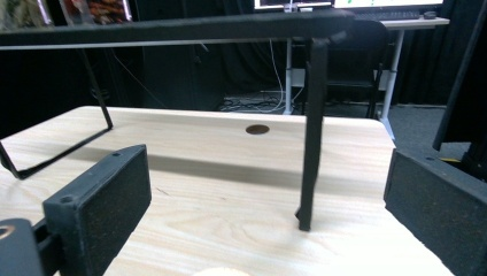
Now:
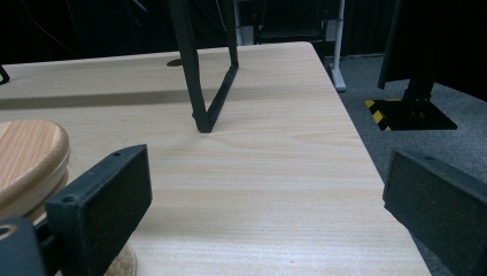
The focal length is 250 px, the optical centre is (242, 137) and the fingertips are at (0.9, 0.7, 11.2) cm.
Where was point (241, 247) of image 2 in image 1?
out of view
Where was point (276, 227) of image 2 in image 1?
out of view
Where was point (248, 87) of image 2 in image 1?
[332, 177]
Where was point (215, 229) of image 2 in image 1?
out of view
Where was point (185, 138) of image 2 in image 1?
[287, 234]
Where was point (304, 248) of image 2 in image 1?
out of view
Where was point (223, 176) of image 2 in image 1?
out of view
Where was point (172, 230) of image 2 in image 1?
out of view
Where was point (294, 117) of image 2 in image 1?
[387, 227]
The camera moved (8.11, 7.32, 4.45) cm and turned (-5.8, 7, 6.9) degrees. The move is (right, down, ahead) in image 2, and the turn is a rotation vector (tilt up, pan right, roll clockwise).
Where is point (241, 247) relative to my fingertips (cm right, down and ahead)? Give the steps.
Match in image 1: out of view, so can't triangulate
Estimated depth ≈ 14.2 cm
Right of the camera = (x - centre x) · depth / focal length = (241 - 242) · 14.2 / 250 = -0.1 cm
Down from the camera = (y - centre y) · depth / focal length = (247 - 137) · 14.2 / 250 = 6.2 cm
Offset = (right, down, depth) - fingertips = (-0.1, 6.2, 14.2) - (0.9, 0.7, 11.2) = (-1.0, 5.5, 3.0) cm
Between the fingers? no
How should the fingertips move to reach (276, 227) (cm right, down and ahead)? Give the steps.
Match in image 1: out of view, so can't triangulate
Estimated depth ≈ 15.2 cm
Right of the camera = (x - centre x) · depth / focal length = (276 - 242) · 15.2 / 250 = 2.1 cm
Down from the camera = (y - centre y) · depth / focal length = (227 - 137) · 15.2 / 250 = 5.5 cm
Offset = (right, down, depth) - fingertips = (2.1, 5.5, 15.2) - (0.9, 0.7, 11.2) = (1.2, 4.8, 4.0) cm
Between the fingers? no
